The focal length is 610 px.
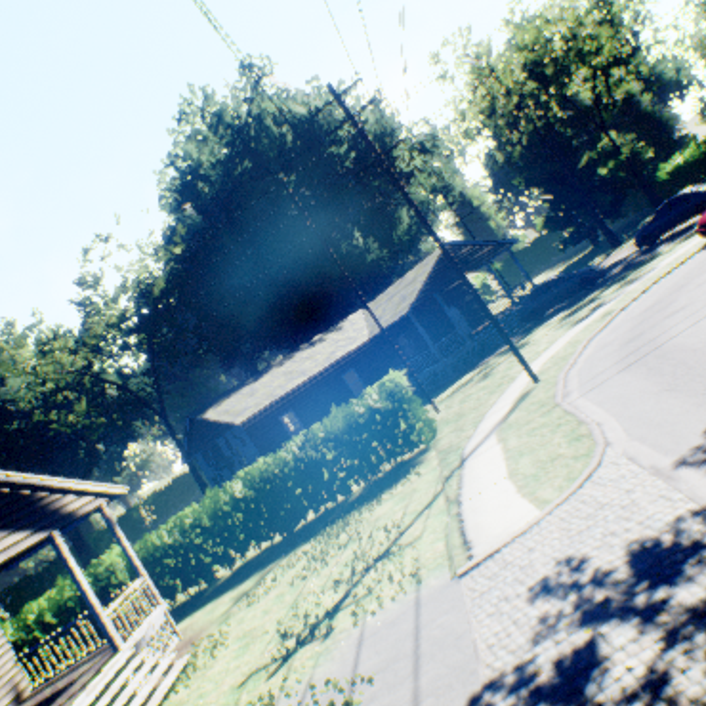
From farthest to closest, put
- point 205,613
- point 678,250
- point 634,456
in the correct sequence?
point 678,250
point 205,613
point 634,456

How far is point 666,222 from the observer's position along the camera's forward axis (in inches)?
1304

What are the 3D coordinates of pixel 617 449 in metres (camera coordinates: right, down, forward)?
(4.59, 1.64, 11.23)

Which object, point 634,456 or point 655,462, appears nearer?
point 655,462

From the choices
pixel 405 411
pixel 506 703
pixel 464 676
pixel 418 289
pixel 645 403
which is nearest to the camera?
pixel 506 703

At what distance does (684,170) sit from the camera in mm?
55175

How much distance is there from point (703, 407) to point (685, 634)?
18.5 feet

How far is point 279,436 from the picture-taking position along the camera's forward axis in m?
34.0

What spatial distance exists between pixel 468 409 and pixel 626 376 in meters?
8.23

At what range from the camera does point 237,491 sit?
21.6 meters

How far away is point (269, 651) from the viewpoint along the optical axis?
12495mm

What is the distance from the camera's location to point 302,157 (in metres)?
58.1

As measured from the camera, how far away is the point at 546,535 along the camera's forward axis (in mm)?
9702

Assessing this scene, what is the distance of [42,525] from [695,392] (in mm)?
14903

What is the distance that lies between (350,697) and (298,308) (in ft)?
137

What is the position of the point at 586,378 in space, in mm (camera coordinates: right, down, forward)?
(6224, 626, 17033)

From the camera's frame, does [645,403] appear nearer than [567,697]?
No

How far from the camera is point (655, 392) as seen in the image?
12840 mm

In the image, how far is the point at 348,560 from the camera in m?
15.0

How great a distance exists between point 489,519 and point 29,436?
5972cm

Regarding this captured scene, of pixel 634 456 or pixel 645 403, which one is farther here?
pixel 645 403

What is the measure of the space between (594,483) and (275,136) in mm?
46869

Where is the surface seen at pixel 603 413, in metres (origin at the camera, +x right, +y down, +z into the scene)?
(5.31, 1.23, 13.60)
